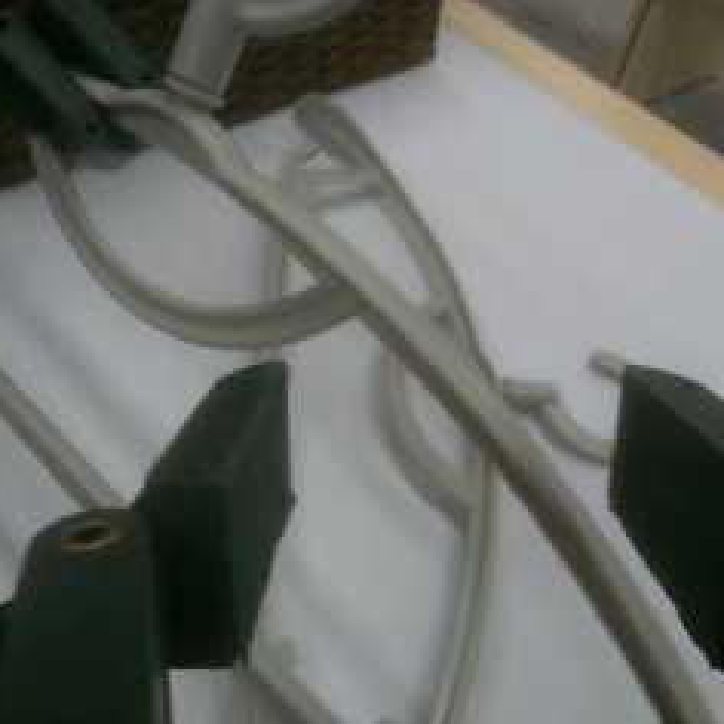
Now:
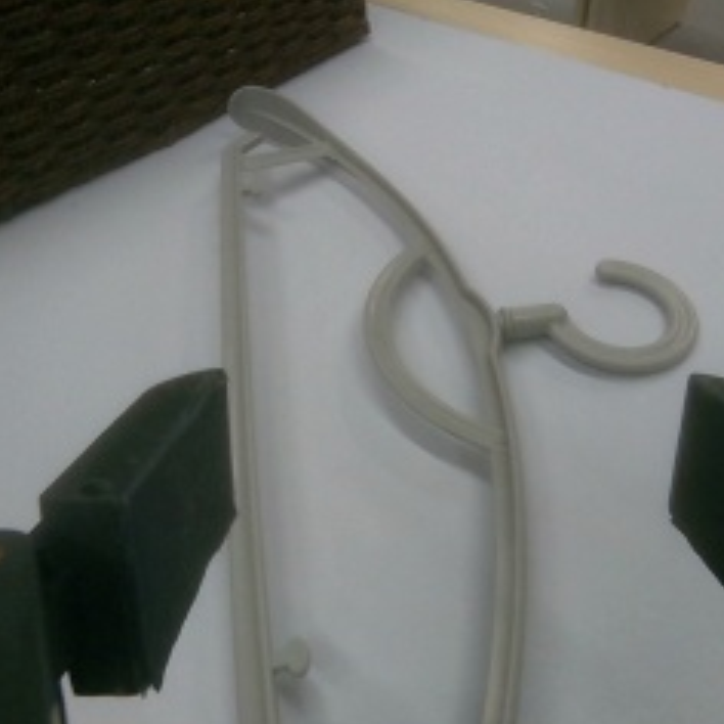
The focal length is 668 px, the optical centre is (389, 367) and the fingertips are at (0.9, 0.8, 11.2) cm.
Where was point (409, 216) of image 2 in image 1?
[440, 264]
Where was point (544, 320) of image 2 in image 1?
[539, 398]
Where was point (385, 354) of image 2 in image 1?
[398, 398]
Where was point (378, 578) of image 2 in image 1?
[360, 599]
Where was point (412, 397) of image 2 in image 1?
[414, 441]
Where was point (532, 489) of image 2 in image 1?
[500, 548]
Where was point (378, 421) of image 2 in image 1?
[379, 458]
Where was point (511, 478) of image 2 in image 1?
[486, 535]
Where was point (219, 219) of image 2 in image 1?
[268, 222]
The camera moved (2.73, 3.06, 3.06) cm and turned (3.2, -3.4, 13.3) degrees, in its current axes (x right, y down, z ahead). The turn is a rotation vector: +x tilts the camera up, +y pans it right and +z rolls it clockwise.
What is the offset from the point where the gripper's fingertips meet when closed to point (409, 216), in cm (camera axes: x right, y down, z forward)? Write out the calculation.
In image 1: (440, 264)
Lens distortion: small
Corrected for the turn = (440, 264) rotated by (-3.2, 3.4, -13.3) degrees = (458, 288)
Shift in y = 288 - 216 = 72 px
Pixels from centre = 288 - 367 = -79 px
Depth = (focal length * move down - pixels from centre * move ahead) / shift = (668 * 3.06 - (-79) * 3.06) / 72 = (2044.08 - (-241.74)) / 72 = 2285.82 / 72 = 31.7 cm
Right of the camera = (x - centre x) * depth / focal length = (409 - 389) * 31.7 / 668 = 0.9 cm
Down from the camera = (y - centre y) * depth / focal length = (216 - 367) * 31.7 / 668 = -7.2 cm
Offset = (right, down, depth) - fingertips = (0.9, -7.2, 31.7) - (0.9, 0.8, 11.2) = (0.0, -8.0, 20.5) cm
Would the fingertips close on that exact spot? no
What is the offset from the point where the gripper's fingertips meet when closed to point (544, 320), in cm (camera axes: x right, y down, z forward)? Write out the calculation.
In image 1: (539, 398)
Lens distortion: small
Corrected for the turn = (539, 398) rotated by (-3.2, 3.4, -13.3) degrees = (589, 395)
Shift in y = 395 - 320 = 75 px
Pixels from centre = 395 - 367 = 28 px
Depth = (focal length * move down - pixels from centre * move ahead) / shift = (668 * 3.06 - 28 * 3.06) / 75 = (2044.08 - 85.68) / 75 = 1958.4 / 75 = 26.1 cm
Right of the camera = (x - centre x) * depth / focal length = (544 - 389) * 26.1 / 668 = 6.1 cm
Down from the camera = (y - centre y) * depth / focal length = (320 - 367) * 26.1 / 668 = -1.8 cm
Offset = (right, down, depth) - fingertips = (6.1, -1.8, 26.1) - (0.9, 0.8, 11.2) = (5.2, -2.6, 14.9) cm
Would the fingertips close on that exact spot? no
